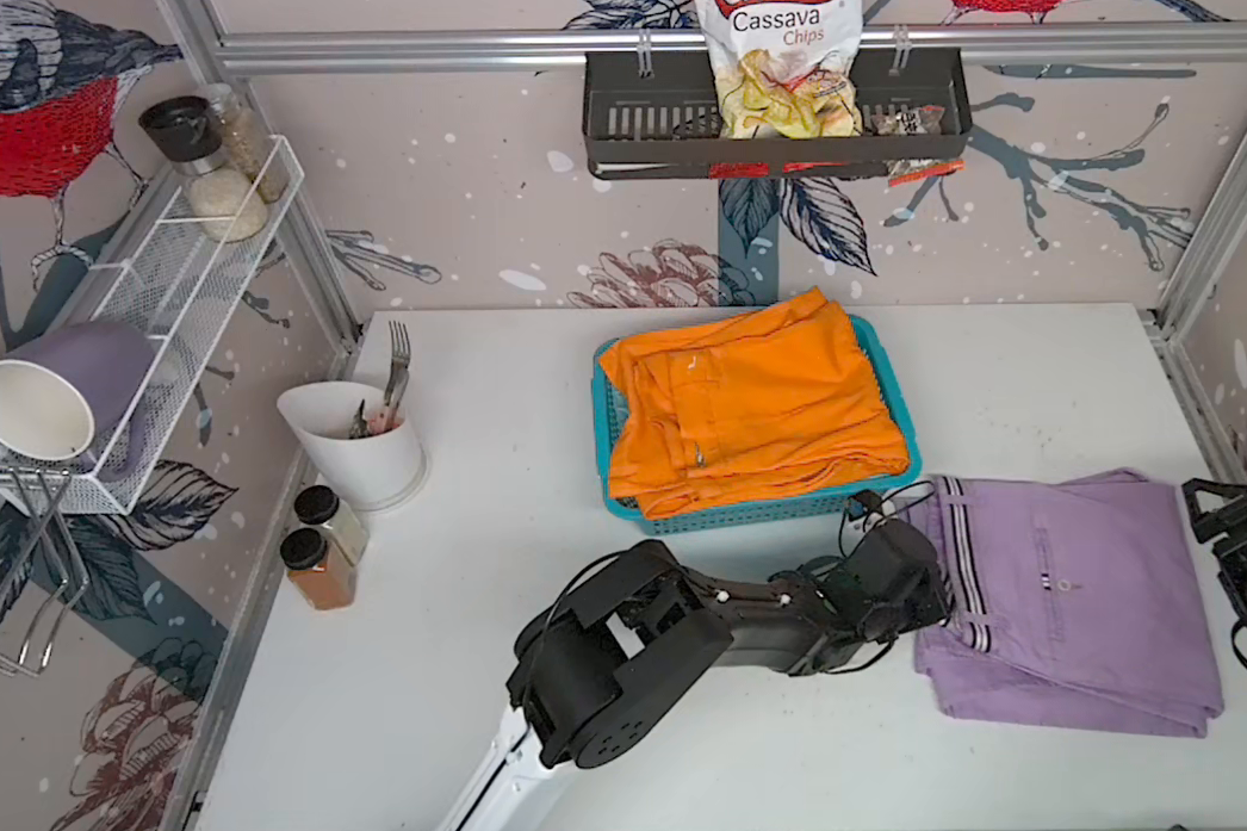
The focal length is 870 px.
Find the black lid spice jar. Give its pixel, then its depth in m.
(186, 128), 0.795 m
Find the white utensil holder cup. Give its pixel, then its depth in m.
(384, 470), 0.990 m
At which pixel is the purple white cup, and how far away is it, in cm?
(56, 395), 61.8 cm
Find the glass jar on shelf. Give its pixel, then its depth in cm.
(244, 141), 86.6 cm
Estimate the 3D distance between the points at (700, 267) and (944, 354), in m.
0.36
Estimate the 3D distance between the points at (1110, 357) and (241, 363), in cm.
113.1
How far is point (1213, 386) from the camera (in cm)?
119.8
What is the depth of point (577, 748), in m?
0.54
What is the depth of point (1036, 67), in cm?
101.9
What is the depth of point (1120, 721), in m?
0.87
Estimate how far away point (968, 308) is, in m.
1.26
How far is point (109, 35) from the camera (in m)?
0.82
